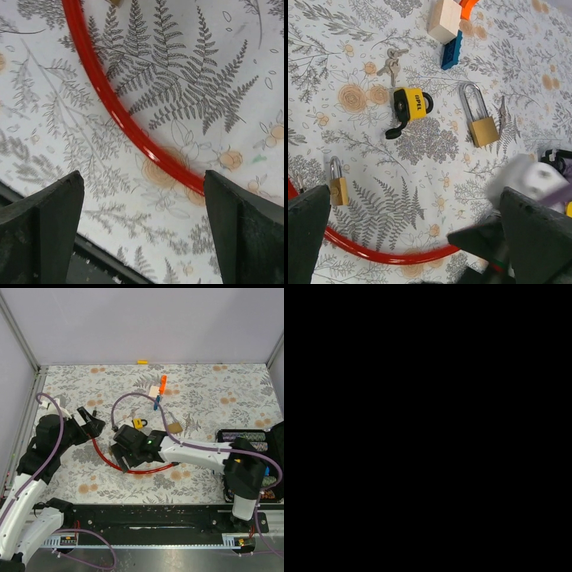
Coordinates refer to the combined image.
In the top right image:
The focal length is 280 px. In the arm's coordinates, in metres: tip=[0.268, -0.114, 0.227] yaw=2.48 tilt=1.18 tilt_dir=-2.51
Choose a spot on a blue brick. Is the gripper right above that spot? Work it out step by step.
Blue brick: at (451, 53)
Spot straight below the gripper: (309, 205)
Error right in the image ~ 0.201 m
Error up in the image ~ 0.256 m
Image right, in the arm's axes = (cos(yaw), sin(yaw)) = (cos(2.48), sin(2.48)) = (-0.789, 0.614)
Image up, in the arm's axes = (-sin(yaw), cos(yaw)) = (-0.614, -0.789)
Move = error right * image right + error up * image up = 0.201 * (-0.789, 0.614) + 0.256 * (-0.614, -0.789) = (-0.316, -0.079) m
New position = tip + move = (0.268, -0.114) + (-0.316, -0.079) = (-0.048, -0.193) m
Distance to move = sqrt((-0.316)**2 + (-0.079)**2) = 0.326 m
Lined up (within 0.02 m)? 0.326 >= 0.02, so no
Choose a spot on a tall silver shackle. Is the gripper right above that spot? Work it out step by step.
Tall silver shackle: at (479, 119)
Spot straight below the gripper: (309, 205)
Error right in the image ~ 0.281 m
Error up in the image ~ 0.160 m
Image right, in the arm's axes = (cos(yaw), sin(yaw)) = (cos(2.48), sin(2.48)) = (-0.789, 0.614)
Image up, in the arm's axes = (-sin(yaw), cos(yaw)) = (-0.614, -0.789)
Move = error right * image right + error up * image up = 0.281 * (-0.789, 0.614) + 0.160 * (-0.614, -0.789) = (-0.320, 0.046) m
New position = tip + move = (0.268, -0.114) + (-0.320, 0.046) = (-0.052, -0.068) m
Distance to move = sqrt((-0.320)**2 + 0.046**2) = 0.323 m
Lined up (within 0.02 m)? 0.323 >= 0.02, so no
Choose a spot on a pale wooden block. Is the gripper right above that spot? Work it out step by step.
Pale wooden block: at (444, 18)
Spot straight below the gripper: (309, 205)
Error right in the image ~ 0.177 m
Error up in the image ~ 0.304 m
Image right, in the arm's axes = (cos(yaw), sin(yaw)) = (cos(2.48), sin(2.48)) = (-0.789, 0.614)
Image up, in the arm's axes = (-sin(yaw), cos(yaw)) = (-0.614, -0.789)
Move = error right * image right + error up * image up = 0.177 * (-0.789, 0.614) + 0.304 * (-0.614, -0.789) = (-0.326, -0.131) m
New position = tip + move = (0.268, -0.114) + (-0.326, -0.131) = (-0.058, -0.245) m
Distance to move = sqrt((-0.326)**2 + (-0.131)**2) = 0.351 m
Lined up (within 0.02 m)? 0.351 >= 0.02, so no
